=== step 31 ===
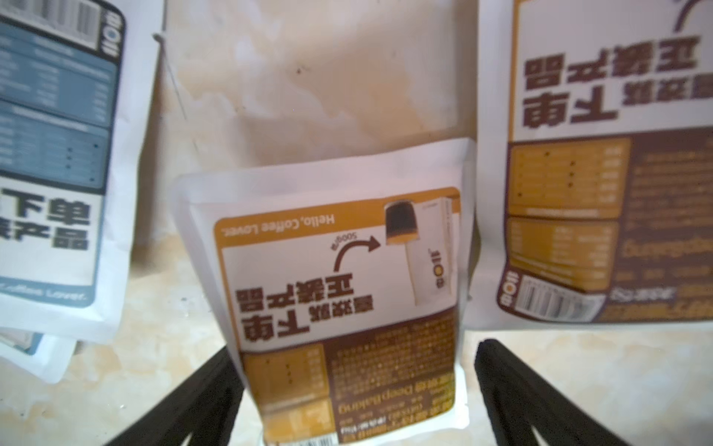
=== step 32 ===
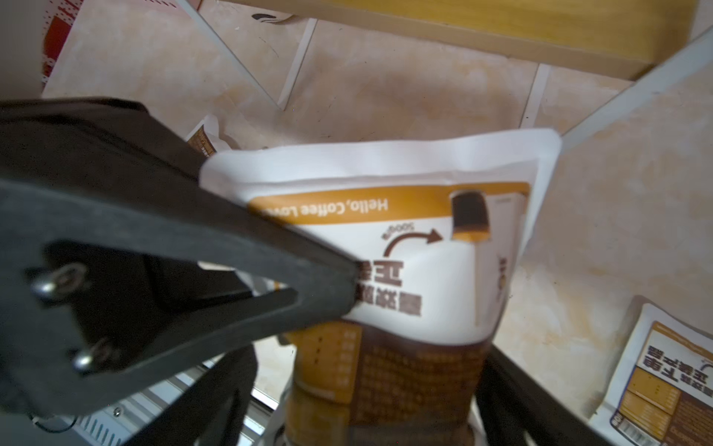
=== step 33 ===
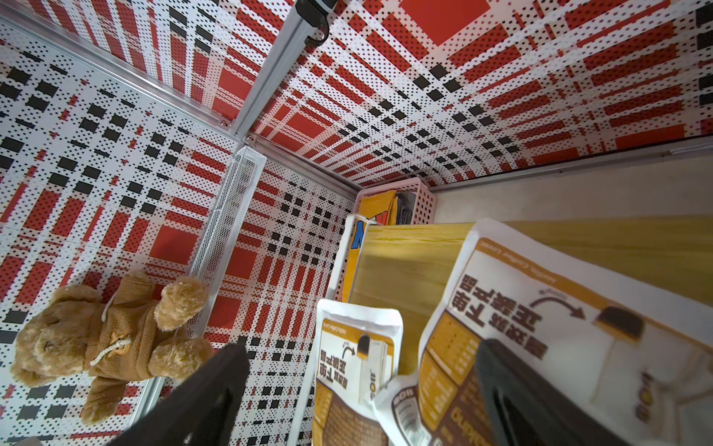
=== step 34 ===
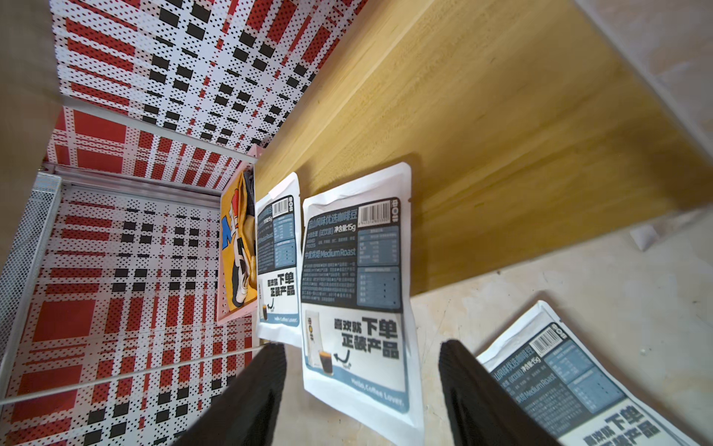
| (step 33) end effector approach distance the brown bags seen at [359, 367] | 1.4 inches |
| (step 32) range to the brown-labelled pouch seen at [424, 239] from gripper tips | 2.2 inches |
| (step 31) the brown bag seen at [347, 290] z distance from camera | 3.0 inches |
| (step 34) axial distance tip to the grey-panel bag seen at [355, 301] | 1.8 inches |
